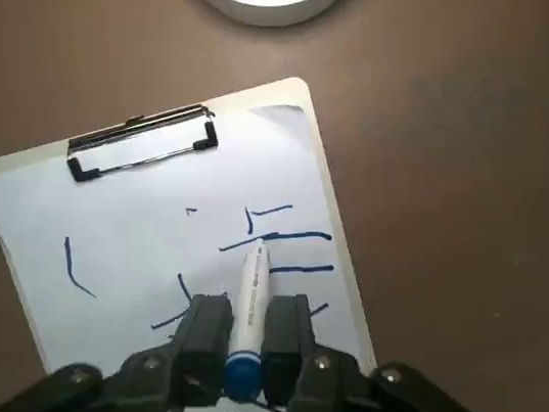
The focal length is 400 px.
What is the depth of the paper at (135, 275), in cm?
26.9
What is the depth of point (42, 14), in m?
0.25
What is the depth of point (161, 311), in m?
0.27
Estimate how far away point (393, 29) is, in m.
0.25
